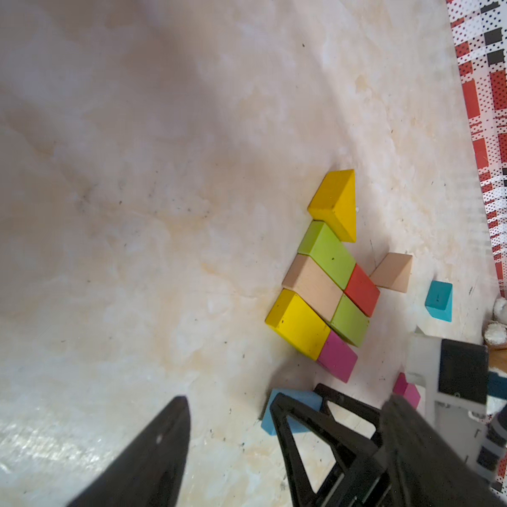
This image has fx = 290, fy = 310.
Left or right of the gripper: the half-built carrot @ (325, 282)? right
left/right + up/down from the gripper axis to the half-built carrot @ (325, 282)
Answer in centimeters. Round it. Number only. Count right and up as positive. [3, -5]
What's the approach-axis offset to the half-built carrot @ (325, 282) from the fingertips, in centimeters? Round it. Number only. 14
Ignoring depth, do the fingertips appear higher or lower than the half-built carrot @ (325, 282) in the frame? lower
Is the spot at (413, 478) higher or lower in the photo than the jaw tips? lower
